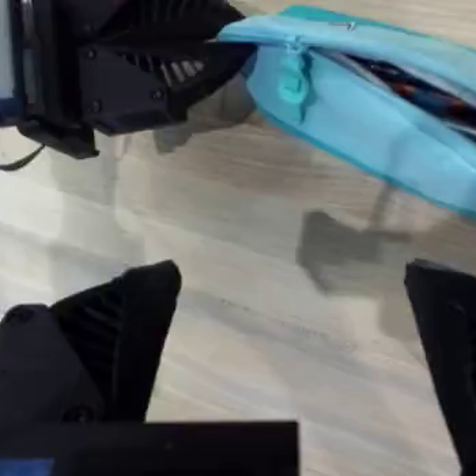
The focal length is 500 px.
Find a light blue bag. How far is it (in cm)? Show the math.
Location: (325, 102)
Endpoints: (398, 185), (448, 42)
Span in the image = √((448 - 398)² + (185 - 42)²) = 151 px
True span ≈ 8.4 cm
Distance from the camera = focal length × true span / span in the image = 500 × 8.4 / 151 = 27.8 cm
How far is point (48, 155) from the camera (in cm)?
43.5
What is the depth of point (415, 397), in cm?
35.0
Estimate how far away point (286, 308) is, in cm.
37.5
